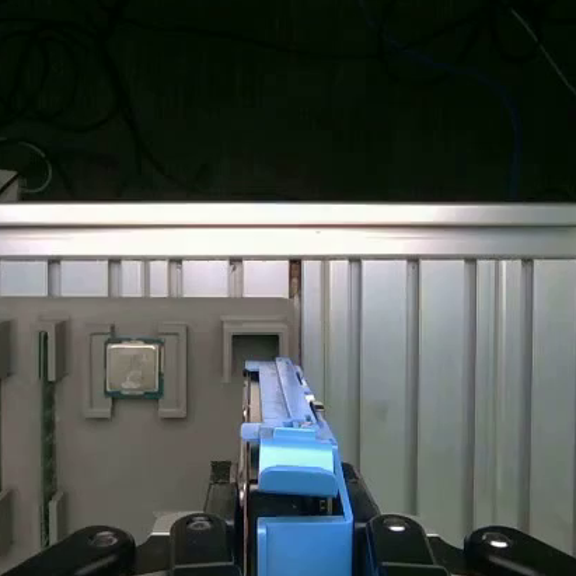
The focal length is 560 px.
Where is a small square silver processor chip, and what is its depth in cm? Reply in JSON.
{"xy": [133, 359], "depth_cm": 34.7}
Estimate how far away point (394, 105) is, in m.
1.220
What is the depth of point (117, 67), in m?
1.189
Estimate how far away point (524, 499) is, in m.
0.384
